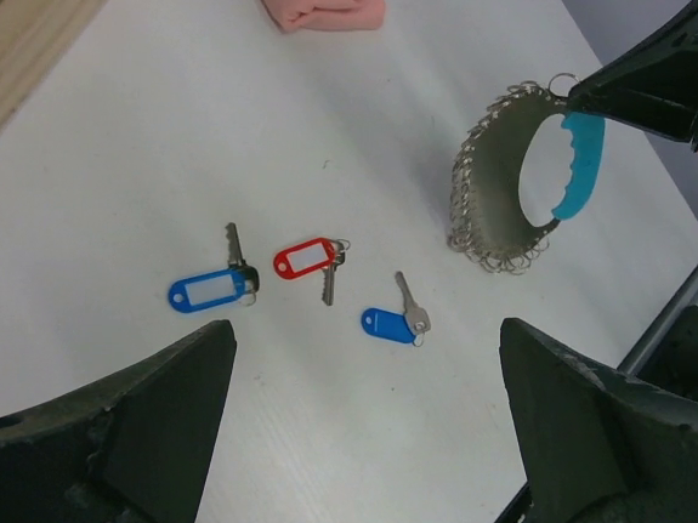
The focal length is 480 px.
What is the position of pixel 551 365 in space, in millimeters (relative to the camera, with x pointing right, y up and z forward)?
(45, -23, 103)

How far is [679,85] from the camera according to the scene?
0.882ft

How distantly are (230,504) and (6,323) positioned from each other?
158 mm

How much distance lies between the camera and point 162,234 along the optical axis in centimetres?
30.9

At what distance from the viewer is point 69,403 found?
86mm

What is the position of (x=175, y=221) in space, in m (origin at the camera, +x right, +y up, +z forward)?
(-0.114, 0.026, 0.316)

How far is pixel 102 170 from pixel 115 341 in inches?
4.32

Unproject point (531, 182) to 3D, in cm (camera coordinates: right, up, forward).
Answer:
(19.4, 8.4, 49.4)

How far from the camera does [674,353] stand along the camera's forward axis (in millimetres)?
488

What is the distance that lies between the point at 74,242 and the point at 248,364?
4.97 inches

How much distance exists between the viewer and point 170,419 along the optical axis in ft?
0.34

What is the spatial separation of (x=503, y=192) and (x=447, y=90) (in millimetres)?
165

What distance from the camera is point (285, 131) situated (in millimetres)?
377

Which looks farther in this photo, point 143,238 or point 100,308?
point 143,238

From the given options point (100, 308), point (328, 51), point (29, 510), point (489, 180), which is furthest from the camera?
point (328, 51)

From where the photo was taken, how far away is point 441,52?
1.625 feet

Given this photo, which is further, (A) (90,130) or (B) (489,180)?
(B) (489,180)

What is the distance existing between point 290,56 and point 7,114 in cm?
21.0

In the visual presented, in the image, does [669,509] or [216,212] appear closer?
[669,509]

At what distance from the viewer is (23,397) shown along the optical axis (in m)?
0.25

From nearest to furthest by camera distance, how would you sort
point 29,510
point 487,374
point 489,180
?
point 29,510 → point 489,180 → point 487,374

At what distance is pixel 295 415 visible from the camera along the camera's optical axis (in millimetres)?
310

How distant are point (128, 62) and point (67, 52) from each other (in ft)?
0.12
